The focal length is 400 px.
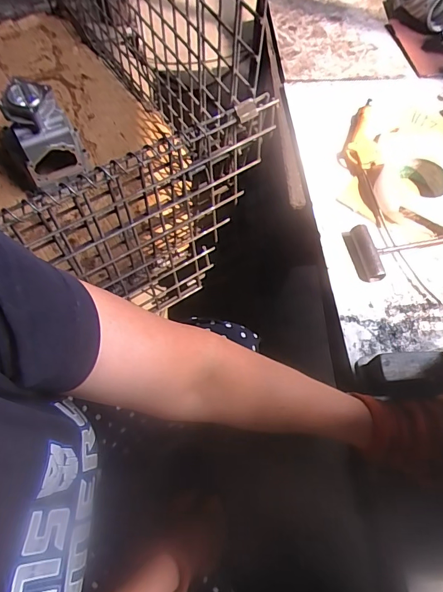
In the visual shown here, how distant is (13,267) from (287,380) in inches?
10.01

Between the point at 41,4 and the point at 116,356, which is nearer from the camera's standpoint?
the point at 116,356

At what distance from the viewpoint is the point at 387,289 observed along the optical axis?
56.1cm

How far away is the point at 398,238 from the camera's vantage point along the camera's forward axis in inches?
23.93

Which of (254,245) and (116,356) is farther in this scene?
(254,245)

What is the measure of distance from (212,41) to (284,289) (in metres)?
0.572

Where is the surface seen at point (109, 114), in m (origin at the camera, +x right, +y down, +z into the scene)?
(-0.304, -0.491, 1.119)

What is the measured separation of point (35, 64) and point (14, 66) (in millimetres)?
70

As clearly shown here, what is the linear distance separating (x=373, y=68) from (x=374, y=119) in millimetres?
154

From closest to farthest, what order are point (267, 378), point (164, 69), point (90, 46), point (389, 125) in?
1. point (267, 378)
2. point (389, 125)
3. point (164, 69)
4. point (90, 46)

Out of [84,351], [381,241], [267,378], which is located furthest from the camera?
[381,241]

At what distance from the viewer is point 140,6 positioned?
0.848 m

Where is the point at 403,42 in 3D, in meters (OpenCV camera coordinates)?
(0.366, -0.507, 0.816)

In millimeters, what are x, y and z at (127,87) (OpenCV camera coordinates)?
(-256, -569, 1130)

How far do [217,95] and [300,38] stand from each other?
0.193 meters

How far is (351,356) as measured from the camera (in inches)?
20.62

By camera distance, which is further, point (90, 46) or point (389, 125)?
point (90, 46)

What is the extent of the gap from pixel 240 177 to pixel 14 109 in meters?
0.487

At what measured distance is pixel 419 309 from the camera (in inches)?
21.72

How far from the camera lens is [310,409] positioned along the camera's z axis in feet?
1.237

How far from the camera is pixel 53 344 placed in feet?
0.779

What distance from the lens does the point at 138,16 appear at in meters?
0.886

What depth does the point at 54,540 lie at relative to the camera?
0.873 feet
